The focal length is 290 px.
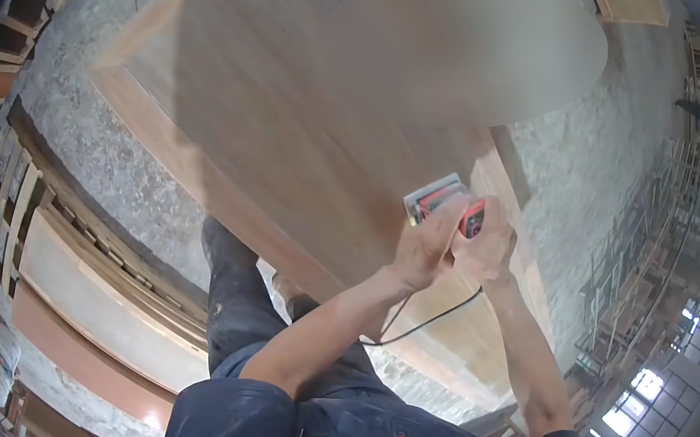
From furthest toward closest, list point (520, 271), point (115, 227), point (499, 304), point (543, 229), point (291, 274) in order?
point (543, 229) > point (115, 227) > point (520, 271) > point (291, 274) > point (499, 304)

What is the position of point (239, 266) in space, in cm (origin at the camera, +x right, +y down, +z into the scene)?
(-24.1, 10.1, 59.9)

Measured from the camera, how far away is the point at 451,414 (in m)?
2.17

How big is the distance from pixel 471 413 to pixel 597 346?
3457 millimetres

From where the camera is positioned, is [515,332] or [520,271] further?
[520,271]

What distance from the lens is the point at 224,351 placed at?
44.0 cm

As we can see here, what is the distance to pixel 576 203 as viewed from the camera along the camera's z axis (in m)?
1.83

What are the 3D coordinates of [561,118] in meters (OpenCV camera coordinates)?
(1.368, -0.696, 1.481)

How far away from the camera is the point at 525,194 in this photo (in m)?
1.58

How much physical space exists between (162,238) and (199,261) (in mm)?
186

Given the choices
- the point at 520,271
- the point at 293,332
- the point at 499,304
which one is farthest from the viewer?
the point at 520,271

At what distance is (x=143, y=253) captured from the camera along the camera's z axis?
1.00 metres

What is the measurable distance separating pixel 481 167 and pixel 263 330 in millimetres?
517

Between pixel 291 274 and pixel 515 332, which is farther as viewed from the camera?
pixel 291 274

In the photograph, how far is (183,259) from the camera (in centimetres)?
105.2

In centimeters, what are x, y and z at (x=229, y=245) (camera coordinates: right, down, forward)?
(-27.9, 5.8, 63.7)

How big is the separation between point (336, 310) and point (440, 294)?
0.34 m

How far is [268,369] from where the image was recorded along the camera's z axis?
283mm

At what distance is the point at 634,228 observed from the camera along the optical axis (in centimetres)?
255.9

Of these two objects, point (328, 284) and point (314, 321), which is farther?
point (328, 284)

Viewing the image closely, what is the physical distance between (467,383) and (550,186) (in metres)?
1.50

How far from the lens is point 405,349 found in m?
0.62

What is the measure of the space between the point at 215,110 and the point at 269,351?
31.3 centimetres
